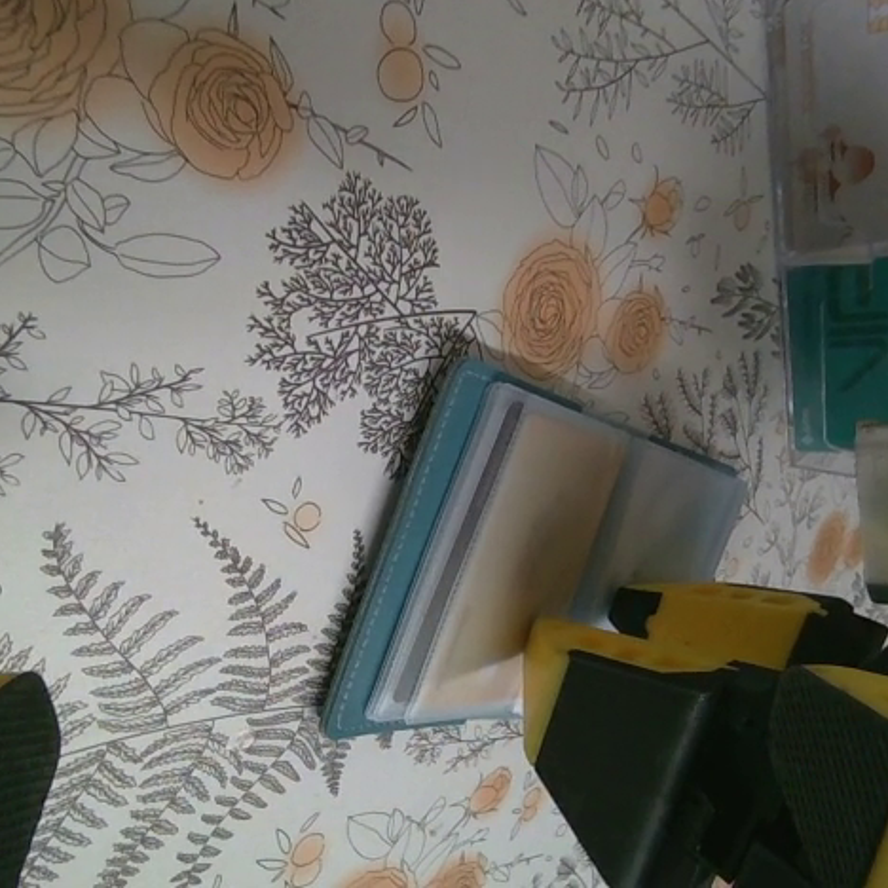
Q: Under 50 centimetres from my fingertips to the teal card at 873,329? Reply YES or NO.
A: YES
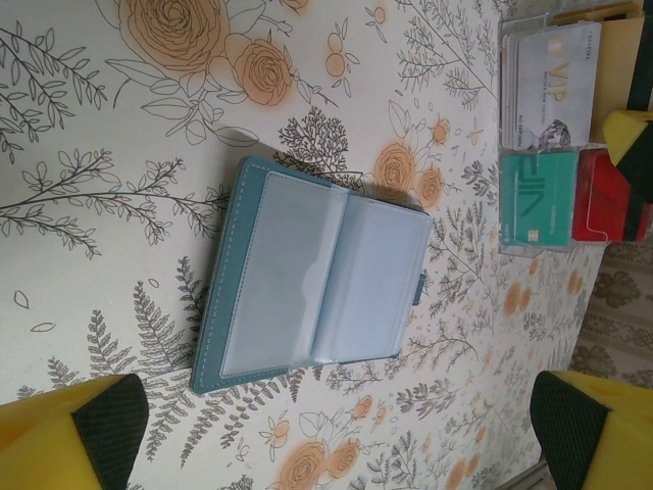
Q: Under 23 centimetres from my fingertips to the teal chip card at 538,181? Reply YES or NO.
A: NO
